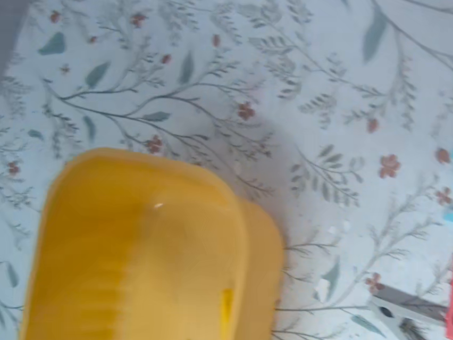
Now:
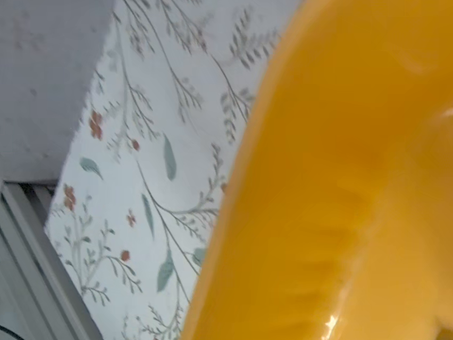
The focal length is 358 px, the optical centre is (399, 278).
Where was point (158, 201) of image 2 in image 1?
[6, 304]
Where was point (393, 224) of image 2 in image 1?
[144, 262]
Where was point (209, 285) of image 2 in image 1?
[30, 302]
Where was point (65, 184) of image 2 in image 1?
out of view
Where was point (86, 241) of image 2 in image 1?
out of view
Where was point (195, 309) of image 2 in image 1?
[25, 317]
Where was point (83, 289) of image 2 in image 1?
out of view
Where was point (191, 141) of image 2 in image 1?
[26, 259]
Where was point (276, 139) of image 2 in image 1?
[54, 231]
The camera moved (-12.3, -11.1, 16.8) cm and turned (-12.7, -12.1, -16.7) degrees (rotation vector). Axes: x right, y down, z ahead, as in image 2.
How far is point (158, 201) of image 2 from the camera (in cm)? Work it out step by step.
In image 1: (6, 304)
Lens distortion: small, but non-square pixels can throw off triangulation
Depth by eye ~ 23.1 cm
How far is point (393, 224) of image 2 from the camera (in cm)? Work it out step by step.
In image 1: (144, 262)
Lens distortion: small
Without the rotation = (144, 262) rotated by (12.7, 12.1, 16.7) degrees = (258, 129)
Shift in x = 258 - 393 = -135 px
Pixels from centre = 258 - 399 = -141 px
Depth = (focal length * move right - pixels from centre * move ahead) / shift = (358 * (-12.3) - (-141) * 16.8) / (-135) = (-4403.4 - (-2368.8)) / (-135) = -2034.6 / (-135) = 15.1 cm
